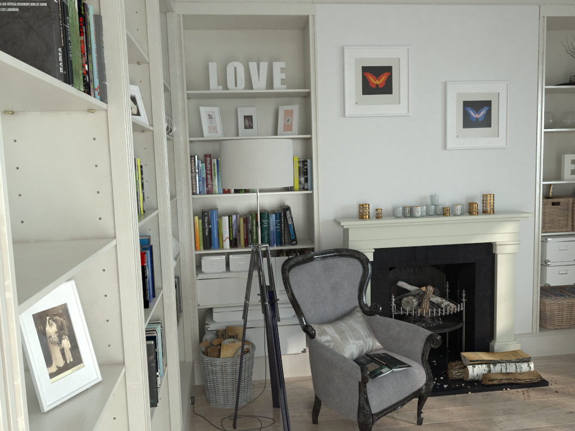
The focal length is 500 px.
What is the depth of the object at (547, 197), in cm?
416.1
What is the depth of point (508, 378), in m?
3.421
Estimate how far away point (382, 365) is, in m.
2.866
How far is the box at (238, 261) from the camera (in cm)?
382.8
